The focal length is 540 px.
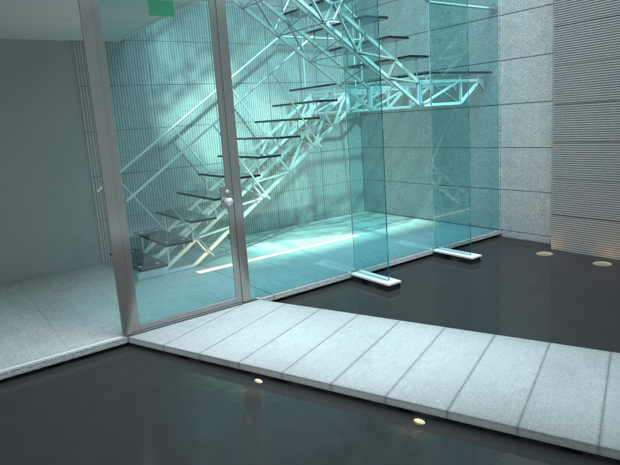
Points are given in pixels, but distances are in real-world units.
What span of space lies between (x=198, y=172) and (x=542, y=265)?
9.06 ft

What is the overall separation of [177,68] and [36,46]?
2056mm

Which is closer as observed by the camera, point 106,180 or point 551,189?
point 106,180

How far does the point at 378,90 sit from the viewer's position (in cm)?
369

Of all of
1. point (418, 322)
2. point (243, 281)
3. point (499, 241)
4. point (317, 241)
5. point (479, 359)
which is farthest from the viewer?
point (499, 241)

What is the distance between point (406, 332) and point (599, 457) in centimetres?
119

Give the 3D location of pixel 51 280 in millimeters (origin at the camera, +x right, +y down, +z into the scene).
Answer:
(-2186, 564, 4531)

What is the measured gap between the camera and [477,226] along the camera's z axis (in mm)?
5081

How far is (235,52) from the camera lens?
11.2 ft

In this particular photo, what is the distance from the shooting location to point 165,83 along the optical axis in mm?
3178

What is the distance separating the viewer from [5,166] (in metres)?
4.46

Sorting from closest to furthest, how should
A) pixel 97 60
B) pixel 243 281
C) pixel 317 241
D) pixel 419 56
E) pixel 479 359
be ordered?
pixel 479 359
pixel 97 60
pixel 243 281
pixel 317 241
pixel 419 56

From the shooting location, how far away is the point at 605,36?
407 centimetres

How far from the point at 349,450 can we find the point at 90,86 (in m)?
2.27

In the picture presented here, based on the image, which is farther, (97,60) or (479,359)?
(97,60)

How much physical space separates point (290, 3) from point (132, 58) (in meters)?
1.18

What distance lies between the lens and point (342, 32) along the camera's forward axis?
12.8ft

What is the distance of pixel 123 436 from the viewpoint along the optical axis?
2.25 m

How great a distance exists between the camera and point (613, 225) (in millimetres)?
4241

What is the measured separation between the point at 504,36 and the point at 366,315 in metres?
3.16

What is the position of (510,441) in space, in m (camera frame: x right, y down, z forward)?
(0.76, 0.87, 2.04)

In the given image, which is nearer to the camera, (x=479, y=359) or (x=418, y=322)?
(x=479, y=359)

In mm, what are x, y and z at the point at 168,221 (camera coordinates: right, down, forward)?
(-863, 49, 3277)
